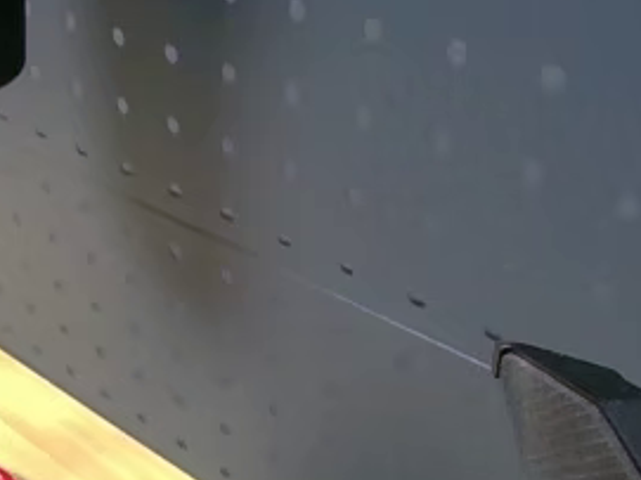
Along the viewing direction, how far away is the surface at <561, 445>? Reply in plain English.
About 11.2 cm from the camera.
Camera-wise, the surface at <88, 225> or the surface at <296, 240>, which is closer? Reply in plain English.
The surface at <296, 240> is closer to the camera.
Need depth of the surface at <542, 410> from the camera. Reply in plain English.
Estimated at 11.8 cm.
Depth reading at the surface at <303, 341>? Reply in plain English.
Depth: 29.3 cm.
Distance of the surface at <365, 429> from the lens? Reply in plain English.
I'd say 29.2 cm.
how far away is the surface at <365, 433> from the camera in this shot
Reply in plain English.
The camera is 29.3 cm from the surface at <365, 433>.
